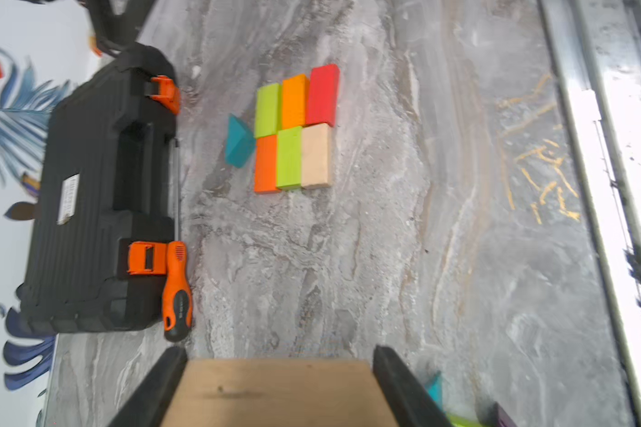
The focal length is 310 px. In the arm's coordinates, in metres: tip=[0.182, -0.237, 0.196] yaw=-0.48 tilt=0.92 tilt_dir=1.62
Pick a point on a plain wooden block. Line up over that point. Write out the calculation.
Plain wooden block: pixel (278, 411)
Where the gripper would land: (283, 365)
Offset right in the picture ≈ 0.015 m
Offset up in the picture ≈ -0.002 m
Picture right, in the arm's axes = (cos(yaw), sin(yaw)) = (cos(-0.48), sin(-0.48)) = (0.887, -0.462)
Picture up, in the arm's axes = (-sin(yaw), cos(yaw)) = (0.462, 0.887)
Move = offset right × picture right + offset up × picture up = 0.015 × (0.887, -0.462) + (-0.002) × (0.462, 0.887) = (0.012, -0.009) m
New position = tip + move = (0.182, -0.237) + (0.012, -0.009) = (0.194, -0.246) m
Length of the move = √(0.012² + (-0.009)²) = 0.015 m
Lined up to begin with (within 0.02 m)? 0.015 < 0.02, so yes
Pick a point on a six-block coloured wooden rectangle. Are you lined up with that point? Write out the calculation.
Six-block coloured wooden rectangle: pixel (294, 133)
Where the gripper would land: (283, 365)
Offset right in the picture ≈ -0.094 m, after correcting for the viewing angle (in raw pixels, the point is right of the landing spot)
Offset up in the picture ≈ 0.171 m
Picture right, in the arm's axes = (cos(yaw), sin(yaw)) = (cos(-0.48), sin(-0.48)) = (0.887, -0.462)
Picture up, in the arm's axes = (-sin(yaw), cos(yaw)) = (0.462, 0.887)
Move = offset right × picture right + offset up × picture up = -0.094 × (0.887, -0.462) + 0.171 × (0.462, 0.887) = (-0.004, 0.195) m
New position = tip + move = (0.182, -0.237) + (-0.004, 0.195) = (0.178, -0.042) m
Length of the move = √((-0.004)² + 0.195²) = 0.195 m
Lined up (within 0.02 m)? 0.195 ≥ 0.02, so no
